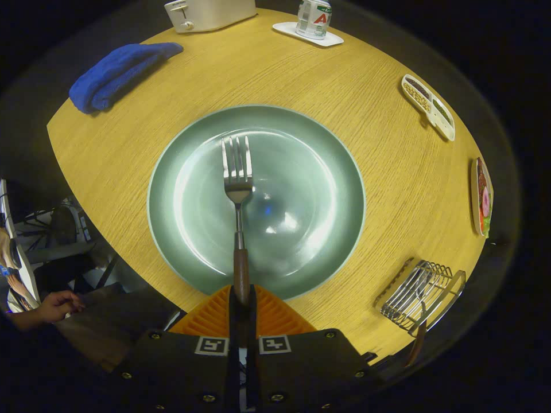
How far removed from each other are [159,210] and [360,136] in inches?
9.98

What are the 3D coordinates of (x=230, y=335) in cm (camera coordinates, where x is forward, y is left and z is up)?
(7.1, 1.9, -7.4)

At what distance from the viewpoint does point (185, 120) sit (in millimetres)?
187

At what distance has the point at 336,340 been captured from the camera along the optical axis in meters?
0.061

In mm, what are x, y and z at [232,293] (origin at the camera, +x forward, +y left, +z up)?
(120, 29, -72)

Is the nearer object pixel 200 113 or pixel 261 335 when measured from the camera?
pixel 261 335

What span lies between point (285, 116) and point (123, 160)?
0.681 ft

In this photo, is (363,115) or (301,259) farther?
(363,115)

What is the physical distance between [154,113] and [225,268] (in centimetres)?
24.2

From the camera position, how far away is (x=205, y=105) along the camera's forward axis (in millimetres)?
190

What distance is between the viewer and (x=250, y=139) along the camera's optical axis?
0.589 feet

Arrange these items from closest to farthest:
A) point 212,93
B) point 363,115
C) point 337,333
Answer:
point 337,333 → point 212,93 → point 363,115

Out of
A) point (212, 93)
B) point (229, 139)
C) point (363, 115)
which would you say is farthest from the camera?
point (363, 115)

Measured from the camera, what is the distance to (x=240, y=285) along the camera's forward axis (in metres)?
0.125

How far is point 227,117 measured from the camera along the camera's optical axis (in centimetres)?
16.1

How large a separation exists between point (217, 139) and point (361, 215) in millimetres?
165

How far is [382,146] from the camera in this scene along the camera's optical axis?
21.5 centimetres

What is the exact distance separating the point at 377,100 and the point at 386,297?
32.8cm

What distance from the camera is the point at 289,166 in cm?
18.7

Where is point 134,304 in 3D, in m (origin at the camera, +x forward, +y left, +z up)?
(0.286, 0.319, -0.266)

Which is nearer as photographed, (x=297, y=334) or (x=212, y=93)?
(x=297, y=334)

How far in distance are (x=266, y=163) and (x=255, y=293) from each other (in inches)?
5.40

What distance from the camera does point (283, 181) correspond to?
186 mm
